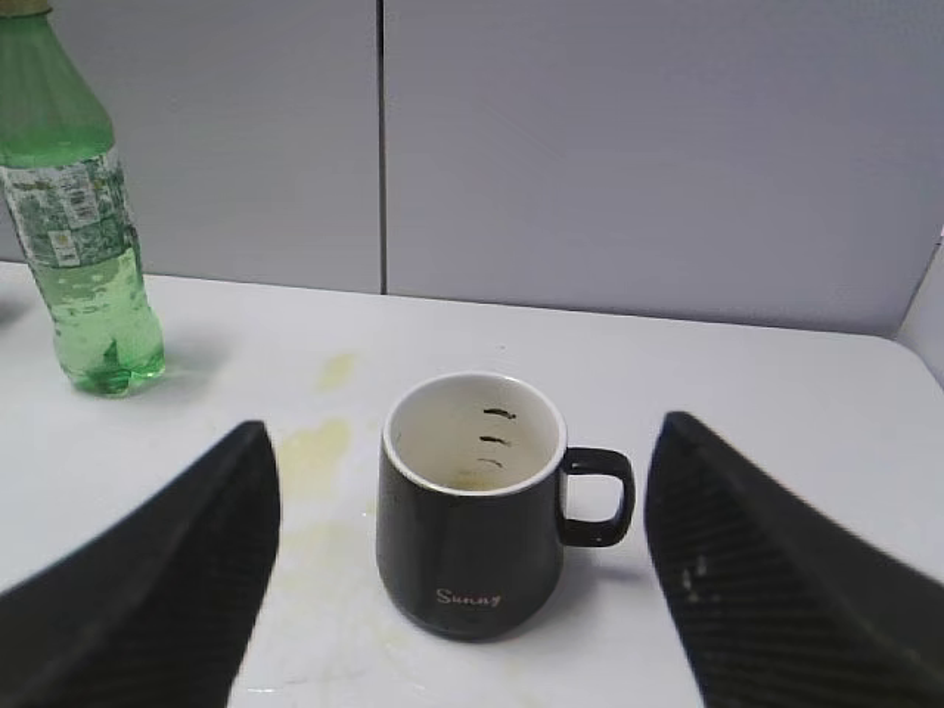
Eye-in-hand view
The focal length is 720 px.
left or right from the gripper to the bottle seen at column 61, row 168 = left
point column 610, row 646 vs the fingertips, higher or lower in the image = lower
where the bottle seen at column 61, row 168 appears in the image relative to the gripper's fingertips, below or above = above
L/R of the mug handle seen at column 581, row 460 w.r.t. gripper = right
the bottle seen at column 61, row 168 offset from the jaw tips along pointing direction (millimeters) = 273
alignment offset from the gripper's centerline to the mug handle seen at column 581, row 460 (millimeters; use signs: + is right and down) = (52, 110)
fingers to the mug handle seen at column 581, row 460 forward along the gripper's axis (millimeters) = 161
